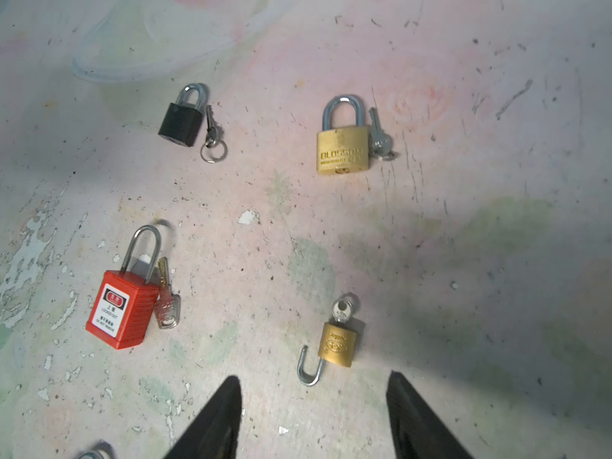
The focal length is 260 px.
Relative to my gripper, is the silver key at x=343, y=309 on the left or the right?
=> From what I can see, right.
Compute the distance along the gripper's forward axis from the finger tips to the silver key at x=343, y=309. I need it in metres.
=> The silver key at x=343, y=309: 0.067 metres.
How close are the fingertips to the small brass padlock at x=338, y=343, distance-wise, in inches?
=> The fingertips are 2.5 inches from the small brass padlock at x=338, y=343.
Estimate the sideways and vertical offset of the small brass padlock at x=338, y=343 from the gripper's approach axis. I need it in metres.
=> The in-plane displacement from the gripper axis to the small brass padlock at x=338, y=343 amounts to 0.018 metres right and 0.035 metres down.
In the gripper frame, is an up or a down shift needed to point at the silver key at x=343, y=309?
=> In the end effector's frame, the vertical direction toward the silver key at x=343, y=309 is down.
